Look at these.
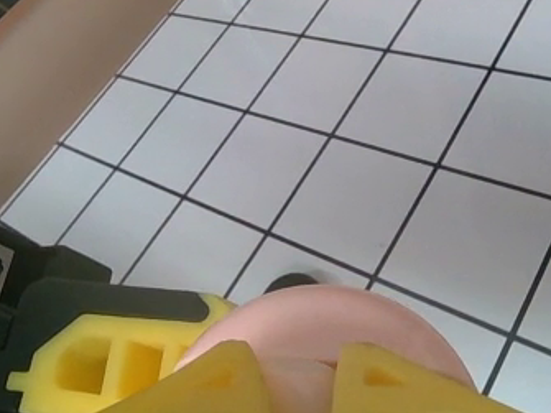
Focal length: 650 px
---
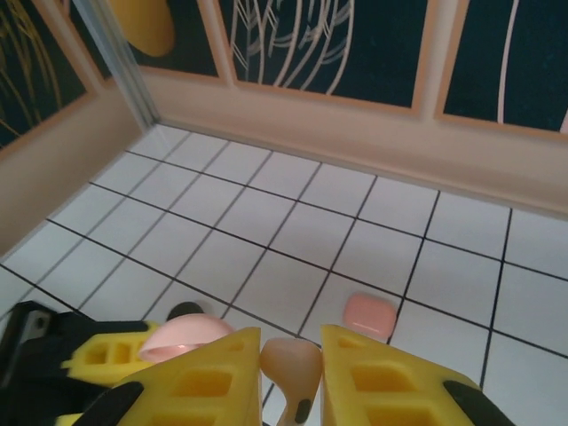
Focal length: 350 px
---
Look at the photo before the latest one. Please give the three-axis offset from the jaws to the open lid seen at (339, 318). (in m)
right by 0.005 / up by 0.006 / forward by 0.007
